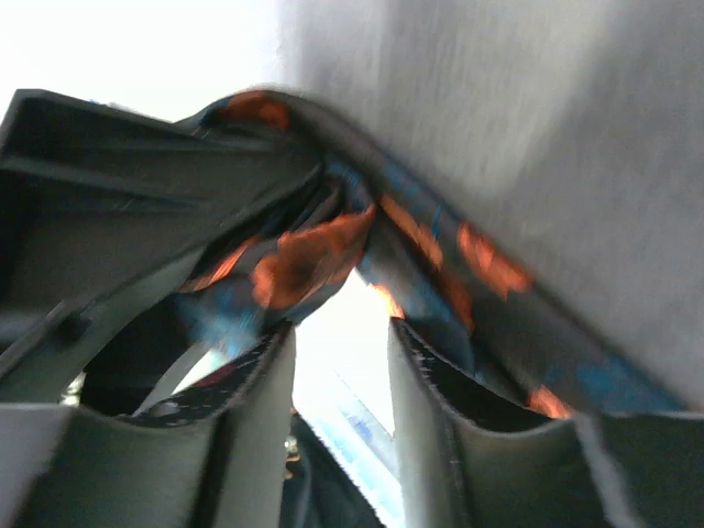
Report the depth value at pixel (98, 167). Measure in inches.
4.6 in
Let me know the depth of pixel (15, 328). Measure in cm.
9.1 cm
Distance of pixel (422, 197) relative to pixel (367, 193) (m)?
0.019 m
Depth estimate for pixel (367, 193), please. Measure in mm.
121 mm
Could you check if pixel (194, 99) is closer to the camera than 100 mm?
nope
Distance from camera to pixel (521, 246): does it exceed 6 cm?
yep
